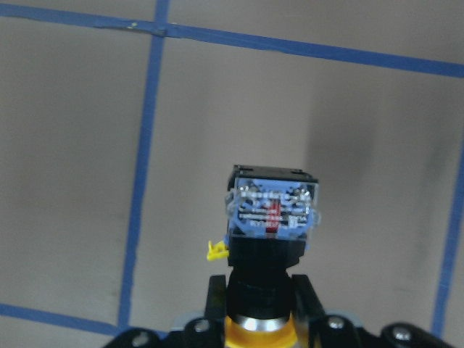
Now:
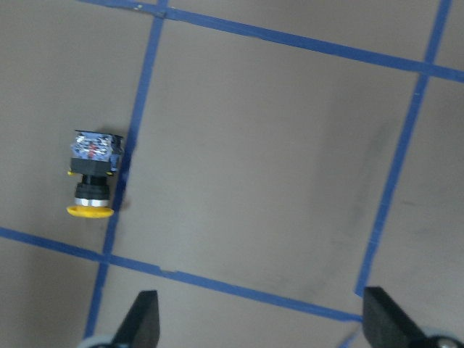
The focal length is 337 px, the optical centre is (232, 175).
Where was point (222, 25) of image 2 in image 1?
[234, 39]
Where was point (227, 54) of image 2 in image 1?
[243, 73]
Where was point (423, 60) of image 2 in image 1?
out of view
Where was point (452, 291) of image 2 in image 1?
out of view
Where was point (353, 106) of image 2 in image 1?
[402, 122]
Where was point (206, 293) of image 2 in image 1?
out of view
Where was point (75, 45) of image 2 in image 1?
[60, 78]
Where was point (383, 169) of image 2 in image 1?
[446, 195]
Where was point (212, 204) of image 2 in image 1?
hidden
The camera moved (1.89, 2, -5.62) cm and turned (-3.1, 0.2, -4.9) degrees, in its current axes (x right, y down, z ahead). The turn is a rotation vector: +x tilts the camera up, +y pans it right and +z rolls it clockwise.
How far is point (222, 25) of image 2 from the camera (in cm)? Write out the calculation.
Same point in image 1: (234, 39)
Lens distortion: small
With the camera's turn undone = (234, 39) rotated by (3.1, -0.2, 4.9) degrees = (246, 18)
Shift in x = 246 - 222 = 24 px
Pixels from centre = 246 - 232 = 14 px
Depth = (focal length × move right - pixels from centre × move ahead) / shift = (337 × 1.89 - 14 × (-5.62)) / 24 = (636.93 - (-78.68)) / 24 = 715.61 / 24 = 29.8 cm
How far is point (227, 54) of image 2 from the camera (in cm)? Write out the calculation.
Same point in image 1: (243, 73)
Lens distortion: small
With the camera's turn undone = (243, 73) rotated by (3.1, -0.2, 4.9) degrees = (252, 54)
Shift in x = 252 - 227 = 25 px
Pixels from centre = 252 - 232 = 20 px
Depth = (focal length × move right - pixels from centre × move ahead) / shift = (337 × 1.89 - 20 × (-5.62)) / 25 = (636.93 - (-112.4)) / 25 = 749.33 / 25 = 30.0 cm
